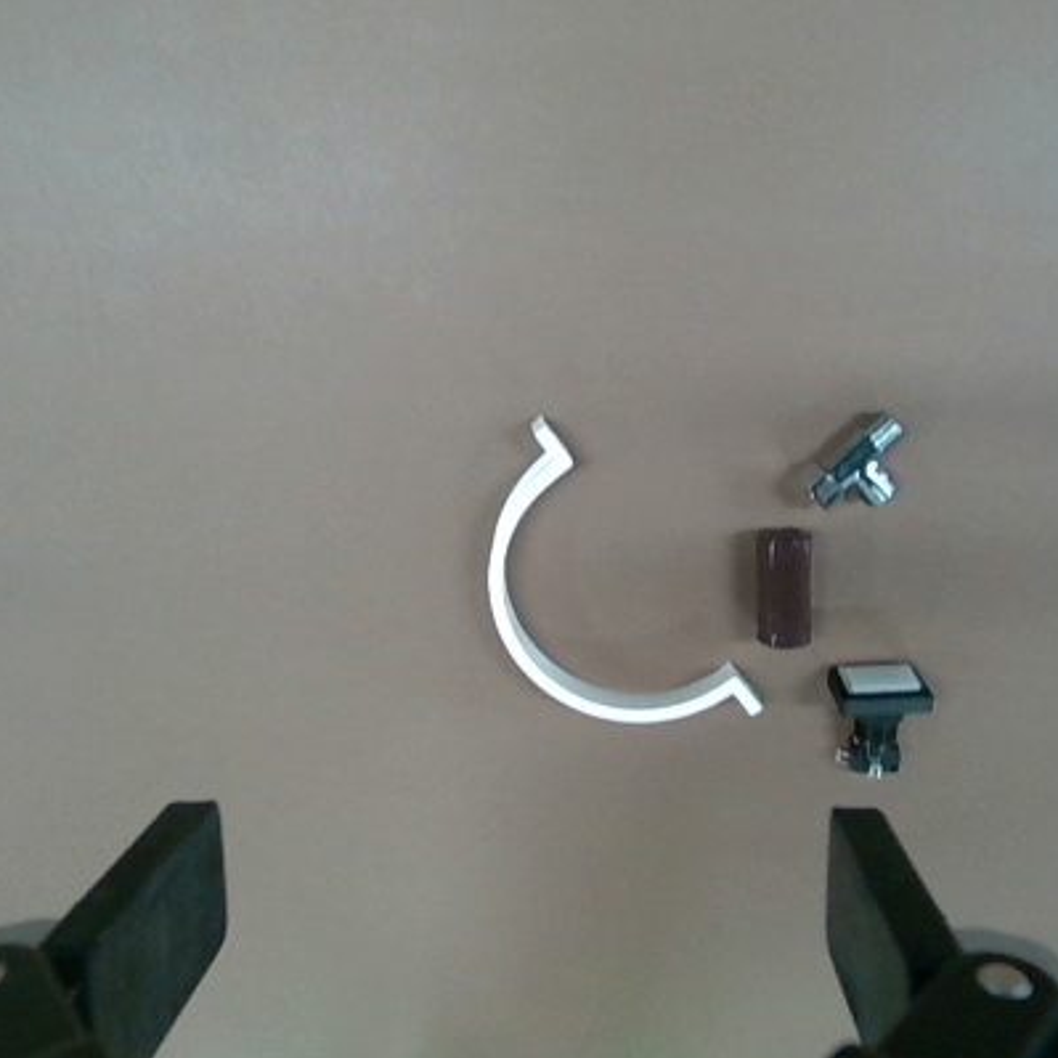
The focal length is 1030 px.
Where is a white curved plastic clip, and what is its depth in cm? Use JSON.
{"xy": [613, 704], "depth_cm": 56.6}
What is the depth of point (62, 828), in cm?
59.1
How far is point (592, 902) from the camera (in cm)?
61.0
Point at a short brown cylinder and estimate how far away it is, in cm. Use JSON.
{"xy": [783, 550], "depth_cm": 54.2}
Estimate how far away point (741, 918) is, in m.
0.615
